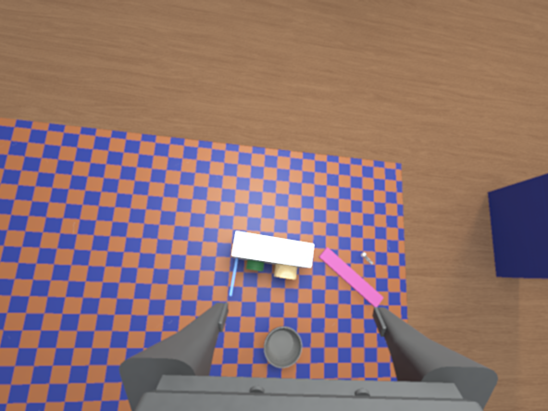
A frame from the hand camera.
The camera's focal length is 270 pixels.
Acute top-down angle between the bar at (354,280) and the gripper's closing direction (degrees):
39°
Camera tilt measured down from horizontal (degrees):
74°
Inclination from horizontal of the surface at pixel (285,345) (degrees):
0°
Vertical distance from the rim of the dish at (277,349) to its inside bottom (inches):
0.9 inches
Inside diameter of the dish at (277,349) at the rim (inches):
2.5 inches
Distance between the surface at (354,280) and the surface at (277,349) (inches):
7.5 inches
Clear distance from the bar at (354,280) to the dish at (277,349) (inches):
5.3 inches
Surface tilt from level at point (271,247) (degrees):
0°
